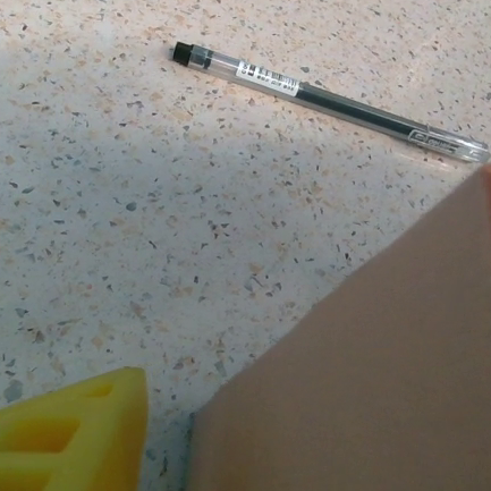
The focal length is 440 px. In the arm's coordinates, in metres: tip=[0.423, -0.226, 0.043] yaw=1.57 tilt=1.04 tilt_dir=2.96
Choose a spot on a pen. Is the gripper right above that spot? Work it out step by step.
Pen: at (195, 57)
Going straight down, the gripper lands at: (183, 412)
Gap right in the image ≈ -0.003 m
Gap up in the image ≈ 0.130 m
Image right, in the arm's axes = (cos(yaw), sin(yaw)) = (cos(1.57), sin(1.57)) = (0.001, 1.000)
Image up, in the arm's axes = (-sin(yaw), cos(yaw)) = (-1.000, 0.001)
Move = gap right × image right + gap up × image up = -0.003 × (0.001, 1.000) + 0.130 × (-1.000, 0.001) = (-0.130, -0.003) m
Target = tip + move = (0.423, -0.226) + (-0.130, -0.003) = (0.293, -0.229) m
Length of the move = √((-0.130)² + (-0.003)²) = 0.130 m
Lined up (within 0.02 m)? 0.130 ≥ 0.02, so no
